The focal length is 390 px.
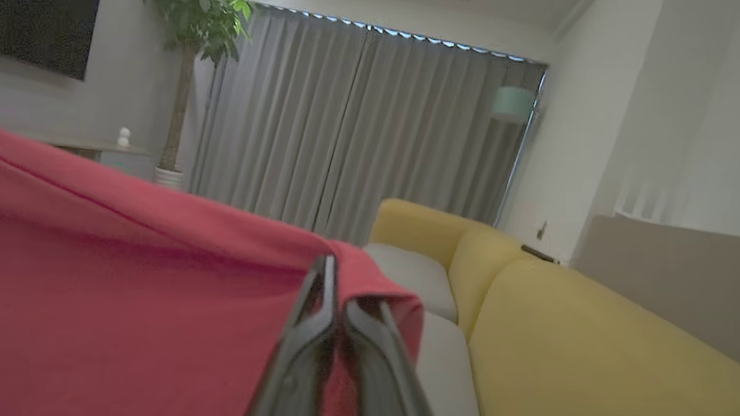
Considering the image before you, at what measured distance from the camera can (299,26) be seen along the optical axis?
11.959 feet

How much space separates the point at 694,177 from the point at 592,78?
862mm

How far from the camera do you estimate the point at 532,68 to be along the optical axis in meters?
3.427

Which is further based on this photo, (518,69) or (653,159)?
(518,69)

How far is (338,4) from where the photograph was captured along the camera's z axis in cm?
354.1

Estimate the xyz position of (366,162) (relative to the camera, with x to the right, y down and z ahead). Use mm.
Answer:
(-35, -410, 3633)

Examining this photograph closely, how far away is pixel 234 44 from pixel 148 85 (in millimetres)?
750

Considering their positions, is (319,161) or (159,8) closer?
(159,8)

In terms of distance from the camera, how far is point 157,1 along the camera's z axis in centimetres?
280.2

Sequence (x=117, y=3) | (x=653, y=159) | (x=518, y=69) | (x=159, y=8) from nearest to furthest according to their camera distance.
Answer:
(x=653, y=159)
(x=117, y=3)
(x=159, y=8)
(x=518, y=69)

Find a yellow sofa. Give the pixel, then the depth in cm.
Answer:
(623,378), 56.0 cm

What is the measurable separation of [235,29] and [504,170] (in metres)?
2.496

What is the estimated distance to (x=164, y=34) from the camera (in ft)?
9.932

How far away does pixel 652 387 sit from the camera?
50.9 centimetres

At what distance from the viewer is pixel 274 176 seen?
373.9 cm

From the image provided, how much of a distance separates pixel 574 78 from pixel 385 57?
1.615 m

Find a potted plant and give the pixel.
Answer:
[197, 4]

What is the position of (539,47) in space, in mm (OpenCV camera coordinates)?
(1356, -1289, 3364)

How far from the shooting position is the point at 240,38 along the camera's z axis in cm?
338.8
